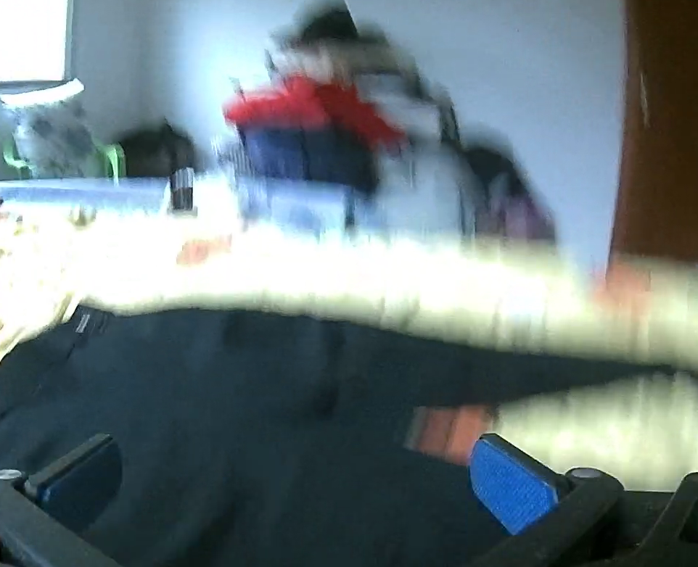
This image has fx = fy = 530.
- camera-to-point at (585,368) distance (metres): 0.45
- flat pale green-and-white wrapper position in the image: not in the image
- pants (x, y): (232,408)
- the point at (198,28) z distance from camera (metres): 2.75
